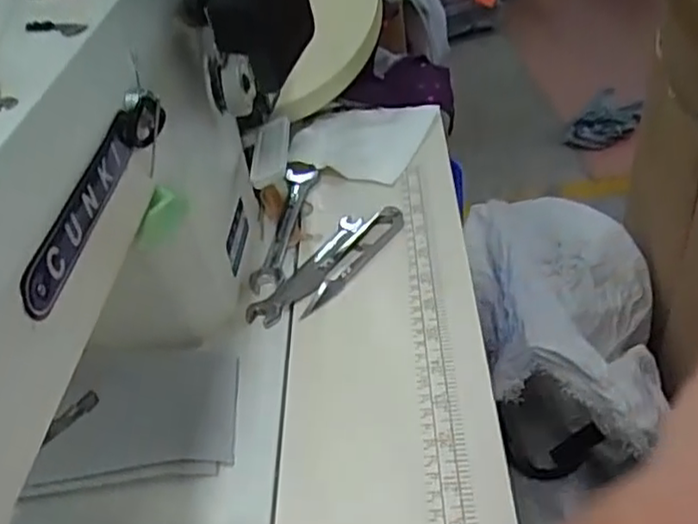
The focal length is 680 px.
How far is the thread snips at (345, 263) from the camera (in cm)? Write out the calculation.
Opposite edges: (401, 212), (300, 318)
True span parallel to the image plane ≈ 10.4 cm
Span in pixels = sqrt((401 - 300)^2 + (318 - 212)^2) = 146 px
Depth = focal length * true span / span in pixels = 680 * 10.4 / 146 = 48.4 cm
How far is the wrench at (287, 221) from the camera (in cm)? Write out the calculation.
Opposite edges: (301, 162), (257, 295)
True span parallel to the image plane ≈ 10.6 cm
Span in pixels = sqrt((301 - 257)^2 + (295 - 162)^2) = 140 px
Depth = focal length * true span / span in pixels = 680 * 10.6 / 140 = 51.5 cm
